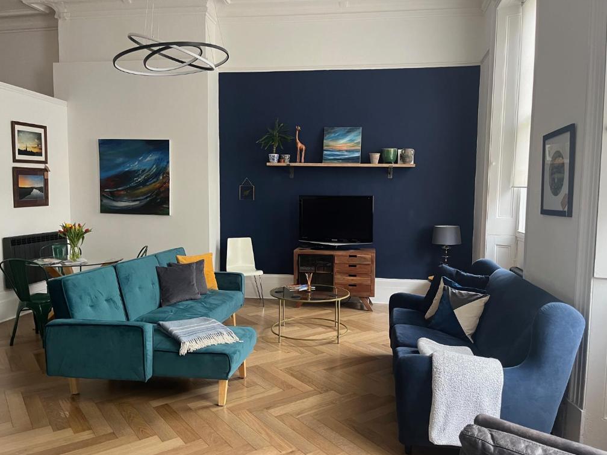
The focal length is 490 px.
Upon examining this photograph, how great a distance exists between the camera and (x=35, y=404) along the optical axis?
10.7 feet

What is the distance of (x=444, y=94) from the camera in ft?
20.0

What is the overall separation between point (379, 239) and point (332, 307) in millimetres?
1101

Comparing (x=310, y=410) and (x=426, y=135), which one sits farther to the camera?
(x=426, y=135)

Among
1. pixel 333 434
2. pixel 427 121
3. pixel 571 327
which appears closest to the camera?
pixel 571 327

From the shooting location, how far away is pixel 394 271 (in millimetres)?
6374

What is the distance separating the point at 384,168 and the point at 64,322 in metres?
4.26

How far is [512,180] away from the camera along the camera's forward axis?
5.22 m

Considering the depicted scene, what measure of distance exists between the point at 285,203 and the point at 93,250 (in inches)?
105

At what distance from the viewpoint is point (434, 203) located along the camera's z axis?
6227 millimetres

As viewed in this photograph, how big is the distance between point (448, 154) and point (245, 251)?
2905mm

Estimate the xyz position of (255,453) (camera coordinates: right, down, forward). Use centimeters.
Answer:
(-27, 125, 270)

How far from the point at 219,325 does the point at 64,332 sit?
3.39 feet

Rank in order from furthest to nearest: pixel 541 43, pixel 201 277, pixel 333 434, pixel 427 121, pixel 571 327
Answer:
1. pixel 427 121
2. pixel 201 277
3. pixel 541 43
4. pixel 333 434
5. pixel 571 327

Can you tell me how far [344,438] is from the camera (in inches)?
113

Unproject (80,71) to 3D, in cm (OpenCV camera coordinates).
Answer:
(-289, -203, 633)

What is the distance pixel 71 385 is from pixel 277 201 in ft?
12.0

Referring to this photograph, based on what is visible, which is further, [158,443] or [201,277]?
[201,277]

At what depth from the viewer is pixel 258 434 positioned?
2901 millimetres

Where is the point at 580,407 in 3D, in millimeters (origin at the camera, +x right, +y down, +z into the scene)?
(1502, 977, 2638)

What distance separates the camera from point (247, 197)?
6536 mm

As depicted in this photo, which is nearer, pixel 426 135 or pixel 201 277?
pixel 201 277

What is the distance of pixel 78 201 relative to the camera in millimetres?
6513
